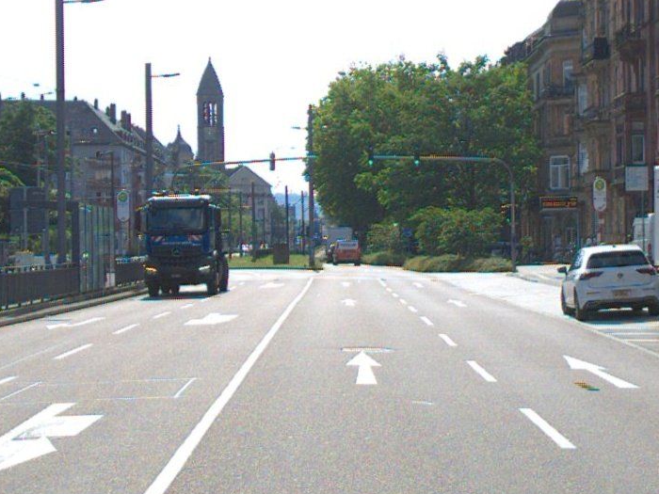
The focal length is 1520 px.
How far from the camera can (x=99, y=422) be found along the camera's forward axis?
46.7 ft

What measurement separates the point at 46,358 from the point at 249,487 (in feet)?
47.2

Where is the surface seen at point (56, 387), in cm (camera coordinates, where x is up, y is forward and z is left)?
(-162, 1856, 331)

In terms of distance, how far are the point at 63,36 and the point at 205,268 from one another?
11.2 metres

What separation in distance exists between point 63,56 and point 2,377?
2630 cm

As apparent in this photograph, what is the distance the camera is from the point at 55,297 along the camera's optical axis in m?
41.8

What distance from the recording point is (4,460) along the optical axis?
11.9m

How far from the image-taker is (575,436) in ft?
42.9

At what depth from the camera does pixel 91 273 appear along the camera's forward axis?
158 feet

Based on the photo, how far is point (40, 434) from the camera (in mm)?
13581

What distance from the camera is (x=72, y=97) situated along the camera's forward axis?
45.5 m

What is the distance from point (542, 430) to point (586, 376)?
6.02 m

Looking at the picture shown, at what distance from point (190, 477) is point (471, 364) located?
10.8 meters

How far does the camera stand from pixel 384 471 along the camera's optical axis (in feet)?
35.8

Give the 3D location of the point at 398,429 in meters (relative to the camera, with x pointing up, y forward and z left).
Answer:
(-1.54, 13.41, -0.61)

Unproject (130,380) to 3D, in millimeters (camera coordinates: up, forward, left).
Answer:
(-1578, 18966, 2470)

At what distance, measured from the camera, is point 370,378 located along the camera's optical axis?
18480mm
